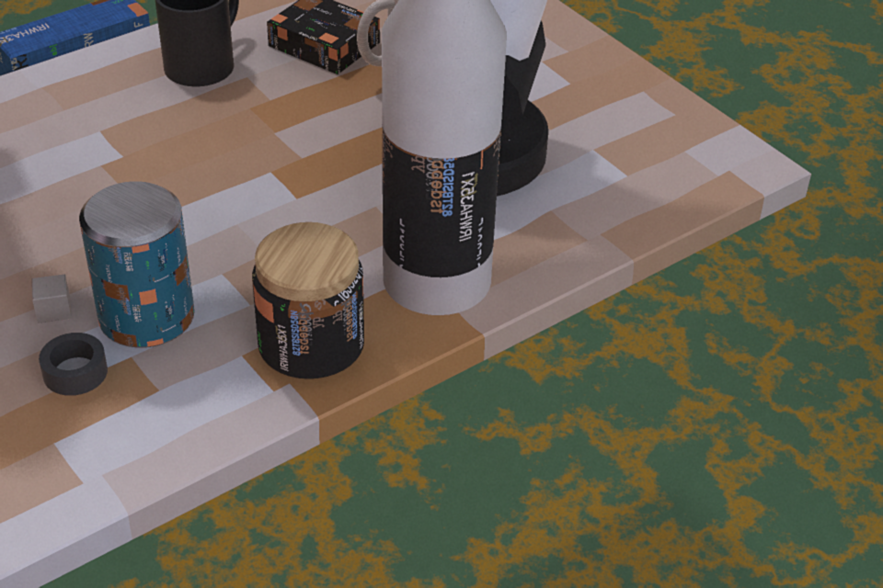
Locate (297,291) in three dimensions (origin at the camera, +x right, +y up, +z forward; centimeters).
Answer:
(-10.2, 0.2, 101.6)

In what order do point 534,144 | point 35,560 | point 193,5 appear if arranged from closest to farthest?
point 35,560 < point 534,144 < point 193,5

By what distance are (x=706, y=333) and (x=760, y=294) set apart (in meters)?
0.143

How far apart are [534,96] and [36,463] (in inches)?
23.41

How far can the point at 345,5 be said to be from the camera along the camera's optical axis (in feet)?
4.641

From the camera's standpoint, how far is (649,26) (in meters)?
3.082

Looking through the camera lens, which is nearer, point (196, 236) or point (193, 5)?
point (196, 236)

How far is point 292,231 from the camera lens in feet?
3.473

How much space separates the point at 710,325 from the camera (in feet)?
7.871

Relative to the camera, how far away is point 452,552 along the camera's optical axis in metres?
2.041

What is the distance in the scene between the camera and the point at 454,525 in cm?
207.6

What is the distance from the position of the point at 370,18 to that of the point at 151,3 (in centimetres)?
191.7

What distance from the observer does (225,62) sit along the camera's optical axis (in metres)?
1.358

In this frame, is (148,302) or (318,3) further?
(318,3)

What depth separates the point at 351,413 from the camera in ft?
3.516

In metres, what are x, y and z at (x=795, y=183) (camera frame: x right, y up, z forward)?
(0.314, 0.099, 1.276)

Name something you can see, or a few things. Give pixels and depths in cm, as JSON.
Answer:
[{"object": "jar", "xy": [308, 300], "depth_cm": 102.2}, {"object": "cube", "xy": [51, 299], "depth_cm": 110.2}]

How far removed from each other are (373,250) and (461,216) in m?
0.141
